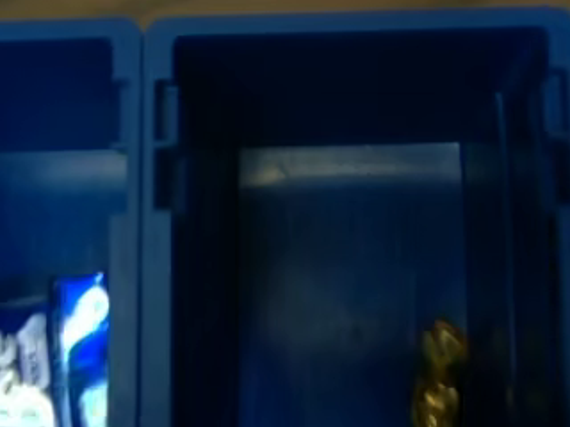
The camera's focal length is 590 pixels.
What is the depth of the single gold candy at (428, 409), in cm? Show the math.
Real size: about 1.5 cm
Edge pixels: (412, 409), (458, 411)
Size in the image = sqrt((458 - 412)^2 + (411 - 409)^2) = 46 px
Depth = focal length * real size / size in the image = 590 * 1.5 / 46 = 19.2 cm
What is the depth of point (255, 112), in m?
0.185
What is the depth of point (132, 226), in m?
0.133
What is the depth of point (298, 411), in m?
0.206
